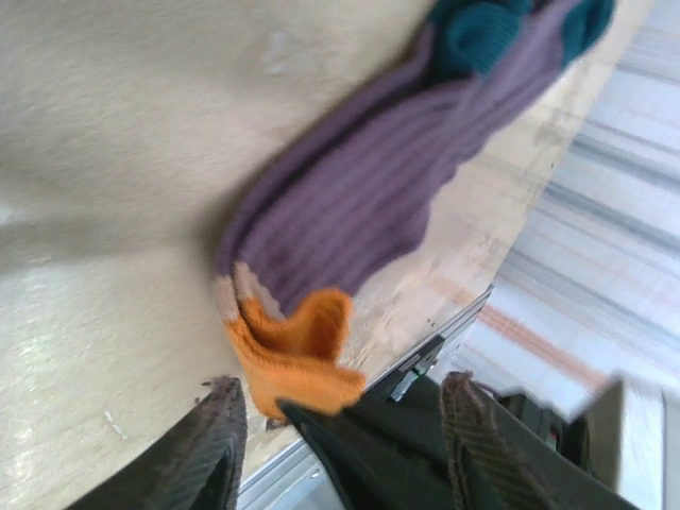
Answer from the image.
Give me the direct distance from the point at [225, 402] to the point at [86, 209]. (Unit: centimetres) A rough figure will do.
Answer: A string stretched from the point at [225, 402] to the point at [86, 209] would measure 5 cm.
please estimate depth for the point at [670, 230]
(Unit: centimetres) A rough figure will do.
Answer: In this image, the depth of the point at [670, 230] is roughly 54 cm.
Compared to the point at [175, 74], how much farther from the lens is the point at [422, 164] (centimetres)? A rough figure will do.
Answer: The depth gap between the point at [175, 74] and the farther point at [422, 164] is 9 cm.
